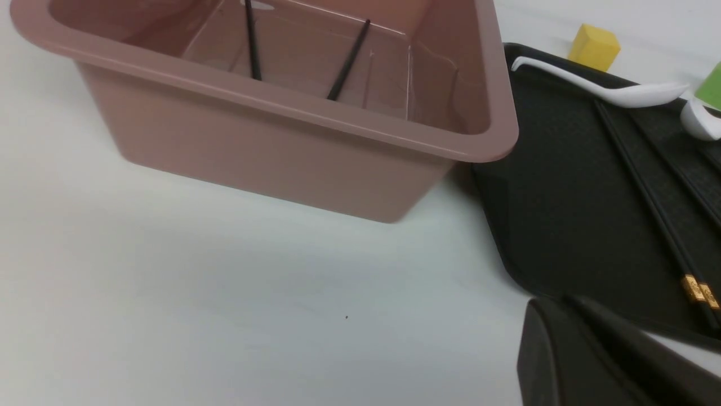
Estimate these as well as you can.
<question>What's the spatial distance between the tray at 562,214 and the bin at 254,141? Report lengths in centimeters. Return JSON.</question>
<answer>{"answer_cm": 21.2}</answer>
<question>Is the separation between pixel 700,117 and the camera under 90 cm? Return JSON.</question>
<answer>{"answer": true}</answer>
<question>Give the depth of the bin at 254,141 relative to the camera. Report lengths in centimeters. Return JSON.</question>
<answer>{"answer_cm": 24.1}</answer>
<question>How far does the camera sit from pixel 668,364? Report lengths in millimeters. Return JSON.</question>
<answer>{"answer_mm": 85}</answer>
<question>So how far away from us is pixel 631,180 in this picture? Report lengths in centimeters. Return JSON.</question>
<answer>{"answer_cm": 39.2}</answer>
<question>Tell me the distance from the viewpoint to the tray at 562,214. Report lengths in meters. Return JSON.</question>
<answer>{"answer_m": 0.339}</answer>
